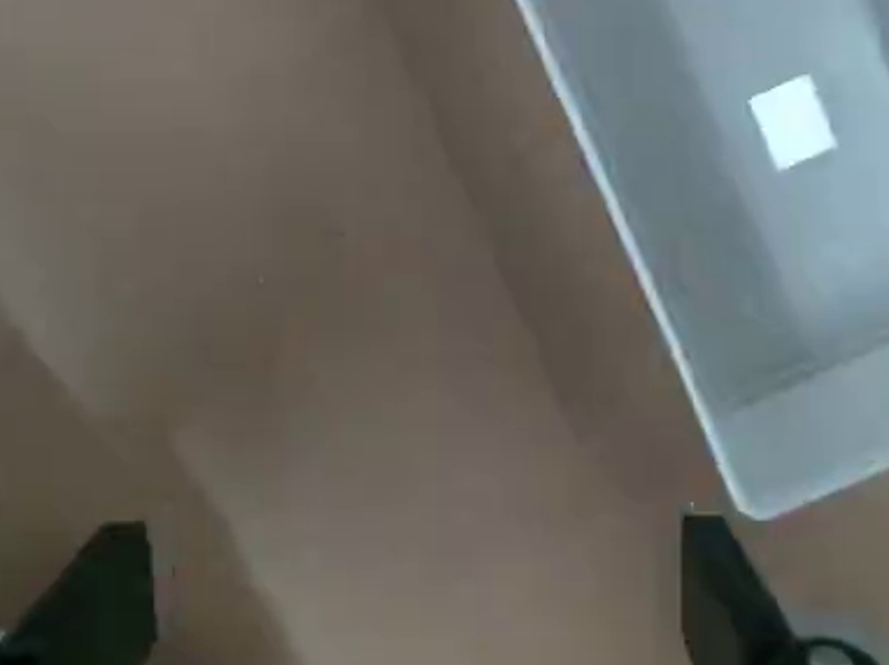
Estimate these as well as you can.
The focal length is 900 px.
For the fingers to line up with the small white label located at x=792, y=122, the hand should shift 186 millimetres right.
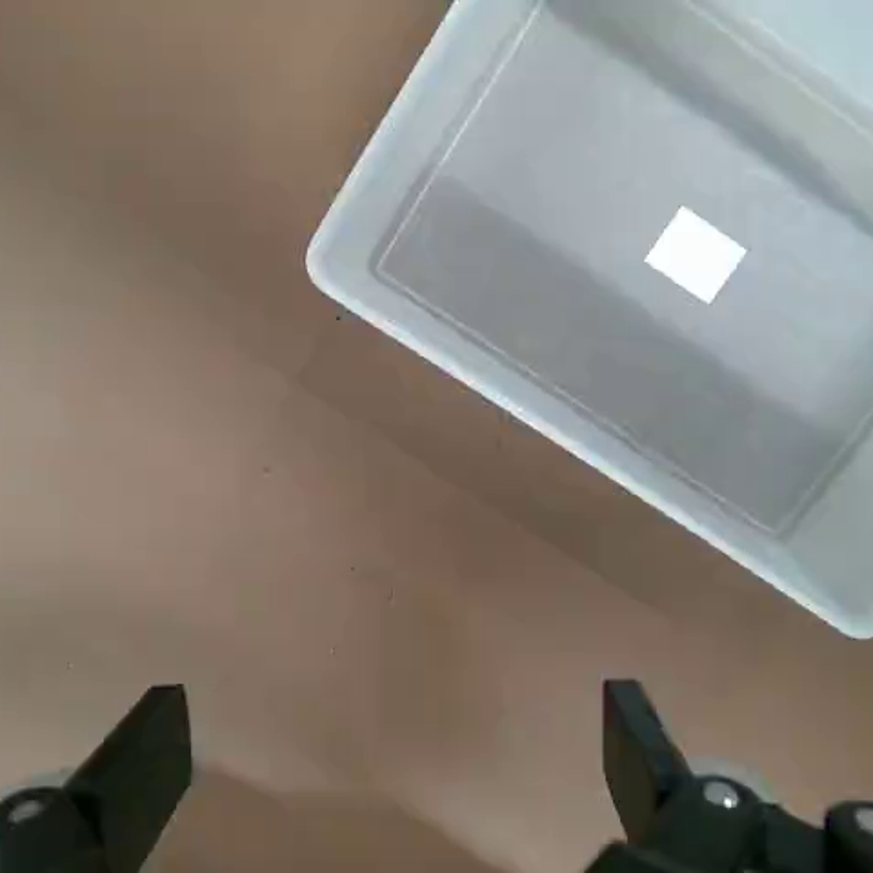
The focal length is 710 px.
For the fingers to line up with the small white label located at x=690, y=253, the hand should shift 147 millimetres right.
